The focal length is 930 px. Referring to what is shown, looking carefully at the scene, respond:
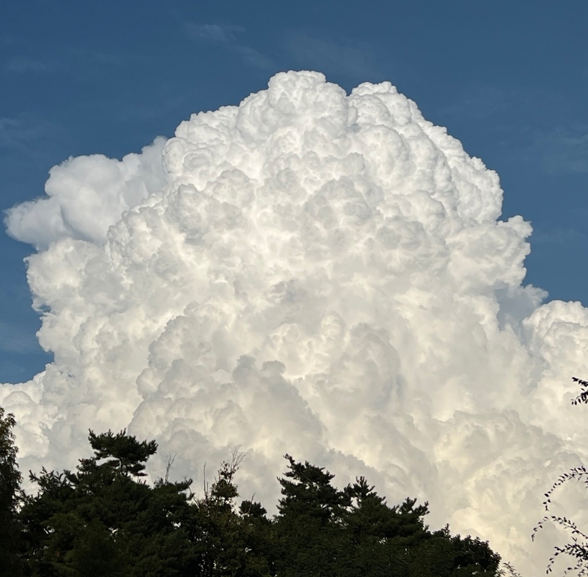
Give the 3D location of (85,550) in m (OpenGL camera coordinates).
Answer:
(-11.56, -14.59, -51.72)

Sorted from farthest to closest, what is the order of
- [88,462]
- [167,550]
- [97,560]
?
[88,462], [167,550], [97,560]

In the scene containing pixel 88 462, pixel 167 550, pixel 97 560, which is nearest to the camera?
pixel 97 560

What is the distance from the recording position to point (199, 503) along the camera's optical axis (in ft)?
225

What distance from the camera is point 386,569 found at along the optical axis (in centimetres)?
6812

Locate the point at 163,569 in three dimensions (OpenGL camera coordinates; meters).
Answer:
(-8.34, -17.97, -59.47)

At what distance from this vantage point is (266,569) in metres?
67.4

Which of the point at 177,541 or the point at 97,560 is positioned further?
the point at 177,541

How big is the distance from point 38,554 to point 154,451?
47.7 feet

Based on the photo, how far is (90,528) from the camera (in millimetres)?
57312

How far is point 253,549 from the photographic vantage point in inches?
2709

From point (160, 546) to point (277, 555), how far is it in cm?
1290

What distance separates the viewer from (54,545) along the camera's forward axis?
2458 inches

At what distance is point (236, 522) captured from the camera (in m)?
66.9

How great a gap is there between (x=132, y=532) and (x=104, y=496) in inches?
169

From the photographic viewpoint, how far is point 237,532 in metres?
65.8

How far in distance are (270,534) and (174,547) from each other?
1214 cm

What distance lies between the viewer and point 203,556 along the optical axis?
66.2m

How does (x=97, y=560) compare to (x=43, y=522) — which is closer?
(x=97, y=560)

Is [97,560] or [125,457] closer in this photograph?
[97,560]

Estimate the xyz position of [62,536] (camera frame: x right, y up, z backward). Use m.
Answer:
(-15.54, -16.64, -62.50)

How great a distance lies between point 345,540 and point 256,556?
10785 millimetres

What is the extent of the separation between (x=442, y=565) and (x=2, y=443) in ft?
129
